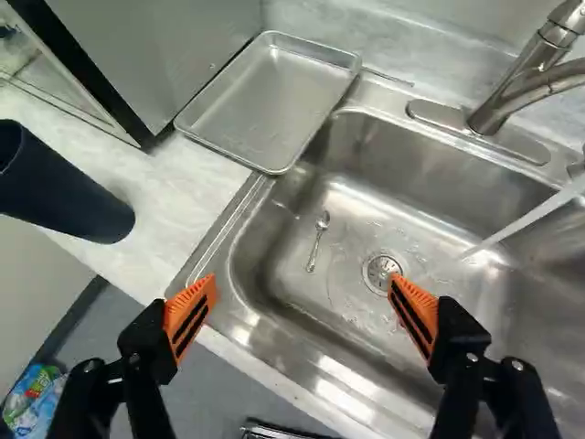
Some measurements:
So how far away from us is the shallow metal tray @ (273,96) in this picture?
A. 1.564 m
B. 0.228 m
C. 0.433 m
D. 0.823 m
C. 0.433 m
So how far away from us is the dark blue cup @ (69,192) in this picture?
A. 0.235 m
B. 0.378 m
A. 0.235 m
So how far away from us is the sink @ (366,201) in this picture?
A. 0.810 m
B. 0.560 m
B. 0.560 m
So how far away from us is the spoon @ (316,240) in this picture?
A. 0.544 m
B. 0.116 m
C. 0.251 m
A. 0.544 m
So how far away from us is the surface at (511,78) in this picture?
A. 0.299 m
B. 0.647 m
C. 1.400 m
A. 0.299 m
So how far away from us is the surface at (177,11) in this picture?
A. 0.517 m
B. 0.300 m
B. 0.300 m
